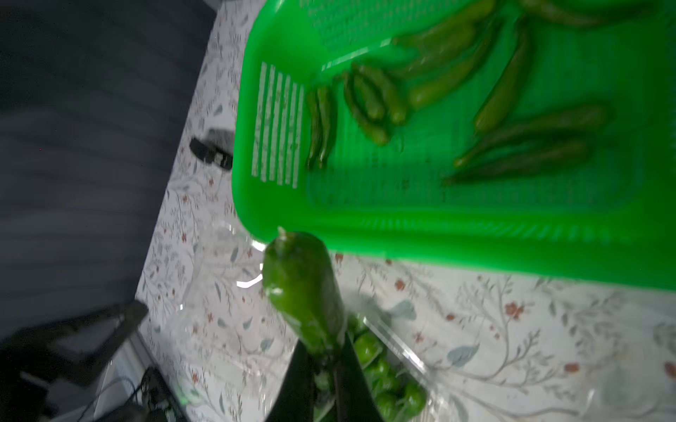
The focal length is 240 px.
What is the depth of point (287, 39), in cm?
29.4
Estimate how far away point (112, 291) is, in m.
0.547
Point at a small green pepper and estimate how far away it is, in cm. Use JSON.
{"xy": [374, 130], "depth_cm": 26.5}
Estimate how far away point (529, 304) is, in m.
0.199
